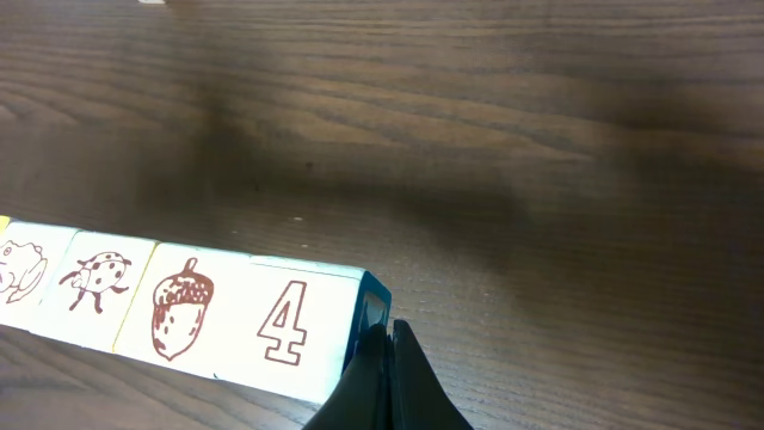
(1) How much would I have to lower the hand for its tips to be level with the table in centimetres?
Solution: The drop is 11.3 cm.
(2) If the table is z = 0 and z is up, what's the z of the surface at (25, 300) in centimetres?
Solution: Its height is 12.3 cm.
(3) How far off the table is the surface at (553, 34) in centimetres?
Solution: Its height is 0.0 cm.
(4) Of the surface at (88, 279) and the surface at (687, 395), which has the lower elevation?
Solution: It's the surface at (687, 395).
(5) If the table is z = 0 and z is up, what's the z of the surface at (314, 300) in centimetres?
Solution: Its height is 12.2 cm.
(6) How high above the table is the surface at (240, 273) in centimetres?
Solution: Its height is 12.2 cm.
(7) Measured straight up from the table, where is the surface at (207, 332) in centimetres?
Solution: It's 12.3 cm up.
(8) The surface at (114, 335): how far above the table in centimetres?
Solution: It's 12.4 cm up.
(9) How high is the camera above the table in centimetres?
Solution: The camera is at 21.0 cm.
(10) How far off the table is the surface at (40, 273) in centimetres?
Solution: It's 12.3 cm up.
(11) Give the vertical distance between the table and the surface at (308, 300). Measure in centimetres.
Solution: It's 12.2 cm up.
